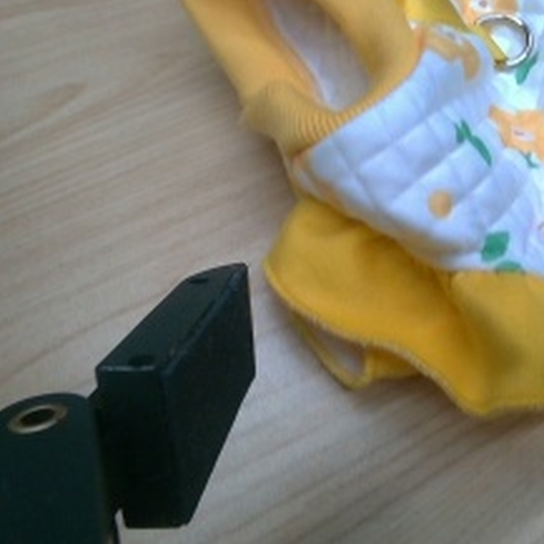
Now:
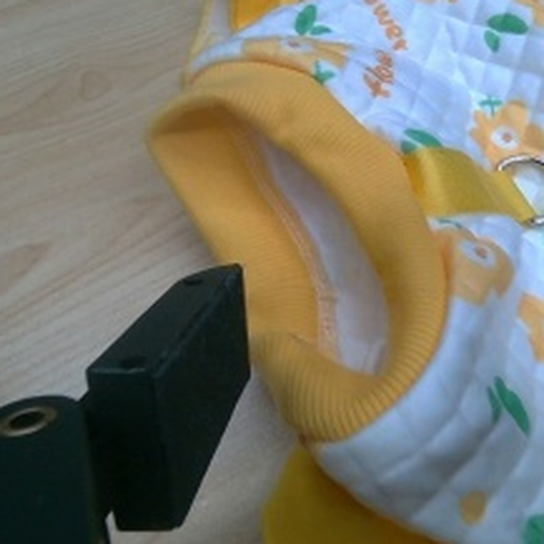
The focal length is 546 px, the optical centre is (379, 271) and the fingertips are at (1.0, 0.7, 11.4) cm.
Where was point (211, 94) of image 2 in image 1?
out of view
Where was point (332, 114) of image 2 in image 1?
out of view
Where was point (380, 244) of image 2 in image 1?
[364, 33]
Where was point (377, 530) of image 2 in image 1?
[361, 248]
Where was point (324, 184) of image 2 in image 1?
[320, 0]
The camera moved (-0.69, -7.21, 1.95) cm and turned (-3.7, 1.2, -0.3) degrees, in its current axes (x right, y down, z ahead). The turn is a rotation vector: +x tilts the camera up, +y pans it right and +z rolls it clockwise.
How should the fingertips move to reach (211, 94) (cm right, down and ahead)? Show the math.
Match in image 1: out of view, so can't triangulate
Estimated depth ~ 14.6 cm
Right of the camera = (x - centre x) * depth / focal length = (211 - 379) * 14.6 / 546 = -4.5 cm
Down from the camera = (y - centre y) * depth / focal length = (94 - 271) * 14.6 / 546 = -4.7 cm
From the fingertips = (right, down, depth) - fingertips = (-4.5, -4.7, 14.6) - (1.0, 0.7, 11.4) = (-5.5, -5.4, 3.2) cm
Between the fingers? no
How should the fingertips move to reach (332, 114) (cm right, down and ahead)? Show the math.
Match in image 1: out of view, so can't triangulate
Estimated depth ~ 14.4 cm
Right of the camera = (x - centre x) * depth / focal length = (332 - 379) * 14.4 / 546 = -1.2 cm
Down from the camera = (y - centre y) * depth / focal length = (114 - 271) * 14.4 / 546 = -4.1 cm
From the fingertips = (right, down, depth) - fingertips = (-1.2, -4.1, 14.4) - (1.0, 0.7, 11.4) = (-2.2, -4.8, 3.0) cm
Between the fingers? no
